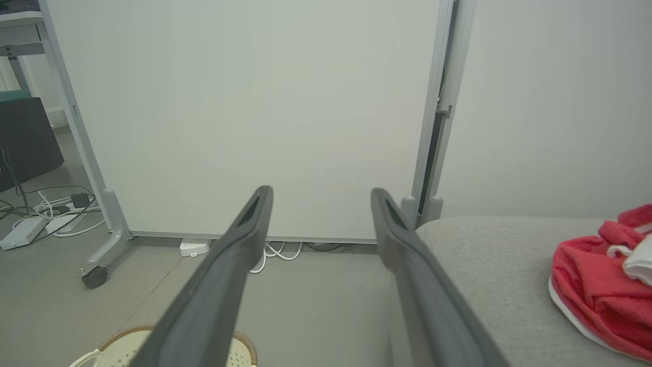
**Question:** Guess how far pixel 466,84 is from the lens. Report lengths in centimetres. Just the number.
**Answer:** 61.4

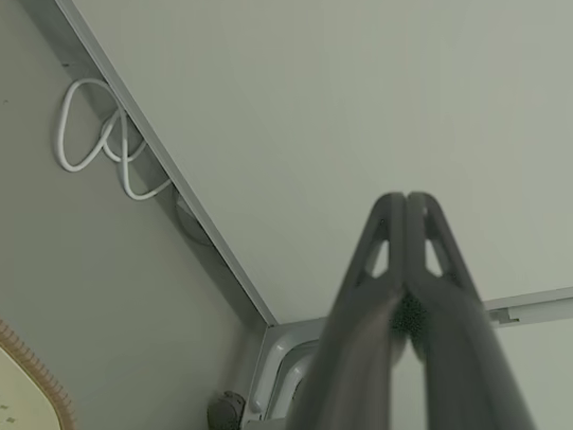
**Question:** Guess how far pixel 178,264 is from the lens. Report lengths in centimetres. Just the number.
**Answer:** 92.1

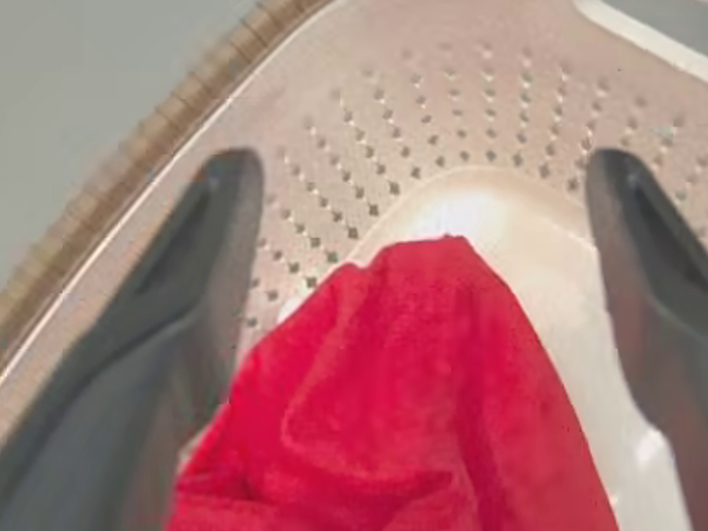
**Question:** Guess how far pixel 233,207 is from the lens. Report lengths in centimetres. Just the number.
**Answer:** 9.8

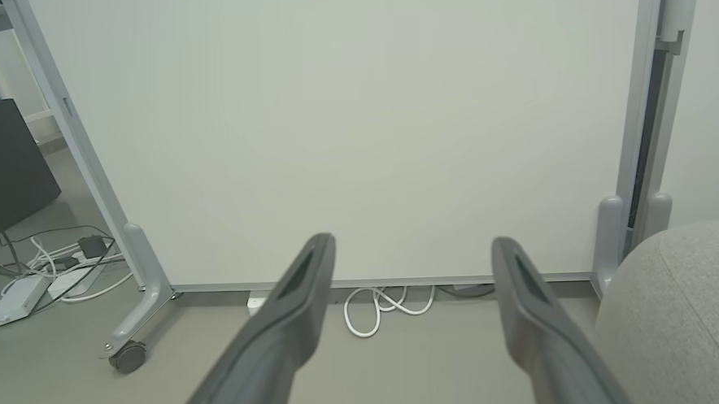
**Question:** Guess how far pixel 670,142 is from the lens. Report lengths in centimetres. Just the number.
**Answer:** 59.1

